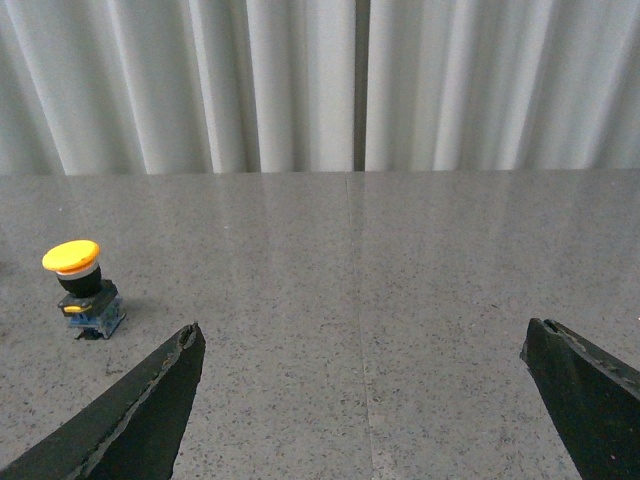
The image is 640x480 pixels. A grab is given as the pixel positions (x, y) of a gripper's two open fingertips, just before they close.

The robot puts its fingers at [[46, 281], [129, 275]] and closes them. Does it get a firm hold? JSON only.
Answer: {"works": true}

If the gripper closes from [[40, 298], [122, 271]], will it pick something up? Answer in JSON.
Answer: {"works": true}

